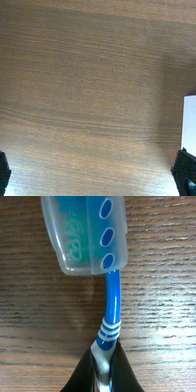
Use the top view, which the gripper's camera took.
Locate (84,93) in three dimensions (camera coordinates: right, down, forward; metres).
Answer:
(-0.030, -0.011, 0.399)

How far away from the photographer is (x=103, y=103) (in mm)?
397

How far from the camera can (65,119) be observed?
397 millimetres

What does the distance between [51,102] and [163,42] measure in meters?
0.285

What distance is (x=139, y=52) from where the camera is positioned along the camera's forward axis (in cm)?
40.1

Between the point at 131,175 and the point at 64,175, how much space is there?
0.148m

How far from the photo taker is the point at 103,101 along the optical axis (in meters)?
0.397

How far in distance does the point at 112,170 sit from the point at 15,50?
1.143ft

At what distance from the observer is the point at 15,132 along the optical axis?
1.306ft

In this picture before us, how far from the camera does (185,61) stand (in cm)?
39.8

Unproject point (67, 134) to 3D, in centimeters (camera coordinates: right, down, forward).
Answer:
(-6.8, 8.2, 39.6)

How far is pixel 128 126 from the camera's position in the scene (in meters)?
0.394

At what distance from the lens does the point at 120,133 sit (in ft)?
1.292

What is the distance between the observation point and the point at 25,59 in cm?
40.5

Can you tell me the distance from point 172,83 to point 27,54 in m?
0.333

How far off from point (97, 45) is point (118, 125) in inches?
7.30

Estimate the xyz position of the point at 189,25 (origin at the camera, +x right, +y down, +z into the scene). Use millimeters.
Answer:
(205, -161, 402)

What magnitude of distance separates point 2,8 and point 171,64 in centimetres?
41.3
